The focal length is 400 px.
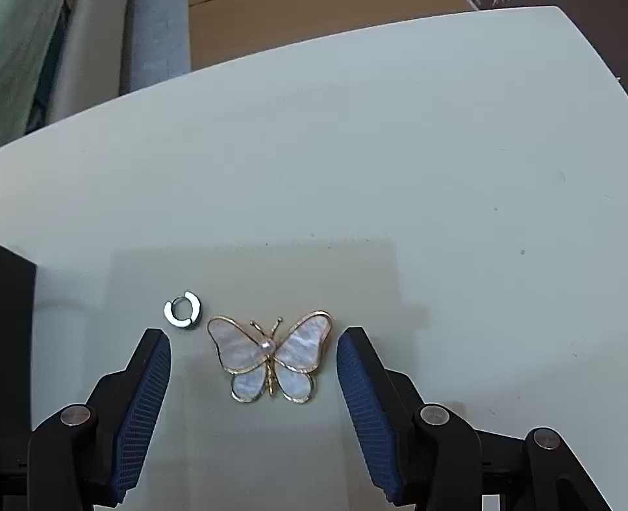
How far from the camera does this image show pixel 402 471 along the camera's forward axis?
72mm

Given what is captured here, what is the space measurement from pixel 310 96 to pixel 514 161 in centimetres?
8.8

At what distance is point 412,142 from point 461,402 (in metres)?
0.095

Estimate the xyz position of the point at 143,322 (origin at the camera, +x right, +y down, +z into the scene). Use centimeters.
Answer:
(-6.1, 2.5, 13.5)

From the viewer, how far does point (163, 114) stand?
164 mm

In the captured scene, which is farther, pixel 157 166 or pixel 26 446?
pixel 157 166

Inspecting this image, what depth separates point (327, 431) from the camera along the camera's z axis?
4.67 inches

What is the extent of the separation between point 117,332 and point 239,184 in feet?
0.240

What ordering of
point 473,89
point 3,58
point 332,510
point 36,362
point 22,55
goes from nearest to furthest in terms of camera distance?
1. point 332,510
2. point 36,362
3. point 473,89
4. point 3,58
5. point 22,55

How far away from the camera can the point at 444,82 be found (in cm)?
15.5

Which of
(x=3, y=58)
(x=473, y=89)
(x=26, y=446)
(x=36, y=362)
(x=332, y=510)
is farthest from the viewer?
(x=3, y=58)

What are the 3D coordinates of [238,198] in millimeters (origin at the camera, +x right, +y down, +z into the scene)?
(-28, -21, 147)

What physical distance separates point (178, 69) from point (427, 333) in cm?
81.8

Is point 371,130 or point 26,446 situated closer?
point 26,446

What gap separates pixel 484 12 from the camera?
0.548ft

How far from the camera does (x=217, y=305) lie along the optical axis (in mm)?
135

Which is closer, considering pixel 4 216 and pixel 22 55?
pixel 4 216

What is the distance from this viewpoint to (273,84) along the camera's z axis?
16.3 cm

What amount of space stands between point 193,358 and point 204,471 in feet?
0.130

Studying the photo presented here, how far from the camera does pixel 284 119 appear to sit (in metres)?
0.156

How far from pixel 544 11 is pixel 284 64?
15.2 centimetres

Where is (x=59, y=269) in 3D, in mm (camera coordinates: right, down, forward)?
(-106, 7, 144)

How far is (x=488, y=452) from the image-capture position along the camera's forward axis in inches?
3.02
